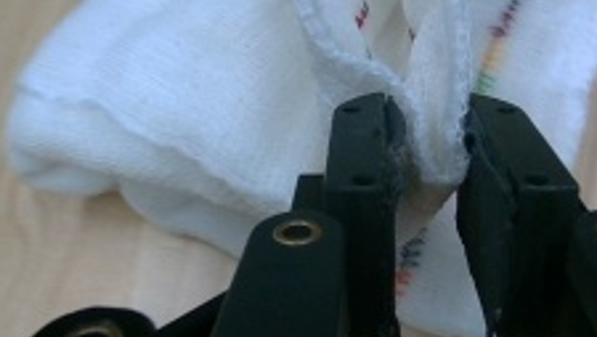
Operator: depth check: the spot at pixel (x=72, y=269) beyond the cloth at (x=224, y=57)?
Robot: Yes.
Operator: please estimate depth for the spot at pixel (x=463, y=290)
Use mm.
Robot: 121 mm.
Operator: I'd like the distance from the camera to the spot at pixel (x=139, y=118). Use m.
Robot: 0.130 m.
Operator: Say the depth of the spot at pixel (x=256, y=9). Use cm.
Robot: 13.5 cm.
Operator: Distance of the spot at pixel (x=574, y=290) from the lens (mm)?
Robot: 73 mm.
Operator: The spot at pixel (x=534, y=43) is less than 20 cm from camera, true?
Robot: Yes.
